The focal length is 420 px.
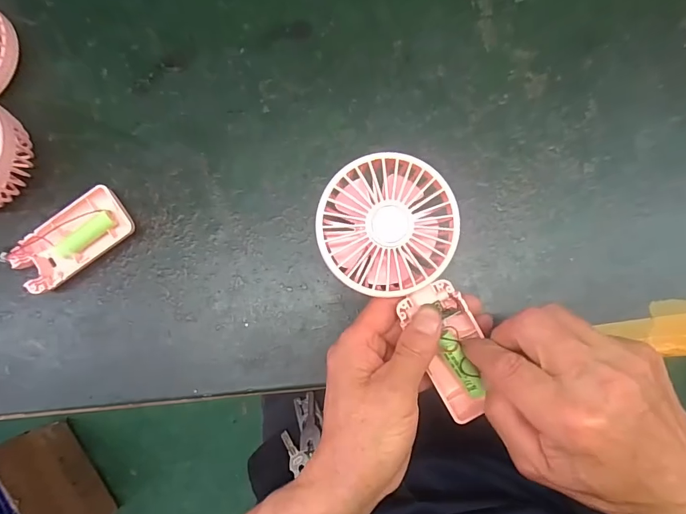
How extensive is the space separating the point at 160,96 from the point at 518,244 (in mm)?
307

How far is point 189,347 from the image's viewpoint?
1.036 ft

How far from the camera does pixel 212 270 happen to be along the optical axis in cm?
32.4

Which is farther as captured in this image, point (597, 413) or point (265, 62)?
point (265, 62)

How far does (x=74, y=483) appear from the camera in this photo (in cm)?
88.7

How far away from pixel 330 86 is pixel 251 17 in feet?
0.29

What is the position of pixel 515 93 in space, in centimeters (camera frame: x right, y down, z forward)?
(12.9, -12.2, 33.1)

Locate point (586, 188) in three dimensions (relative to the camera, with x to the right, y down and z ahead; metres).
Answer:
(0.178, -0.048, 0.318)

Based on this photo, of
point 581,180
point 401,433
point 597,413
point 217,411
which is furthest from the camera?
point 217,411

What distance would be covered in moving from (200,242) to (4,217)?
6.42 inches

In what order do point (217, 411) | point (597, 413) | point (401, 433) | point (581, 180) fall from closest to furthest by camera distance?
point (597, 413) → point (401, 433) → point (581, 180) → point (217, 411)

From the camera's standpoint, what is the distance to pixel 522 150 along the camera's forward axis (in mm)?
326

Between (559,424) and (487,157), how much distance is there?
198 mm

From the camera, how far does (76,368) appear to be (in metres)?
0.31

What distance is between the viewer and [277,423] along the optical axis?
0.45 metres

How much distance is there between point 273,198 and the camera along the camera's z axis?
0.33 m

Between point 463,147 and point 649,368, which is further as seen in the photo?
point 463,147

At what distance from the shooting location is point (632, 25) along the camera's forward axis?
1.096 feet

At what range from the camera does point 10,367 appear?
1.033 ft

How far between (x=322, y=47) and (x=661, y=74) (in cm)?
25.2

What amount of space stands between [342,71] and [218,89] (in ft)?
0.33

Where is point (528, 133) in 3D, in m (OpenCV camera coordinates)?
(0.138, -0.092, 0.328)
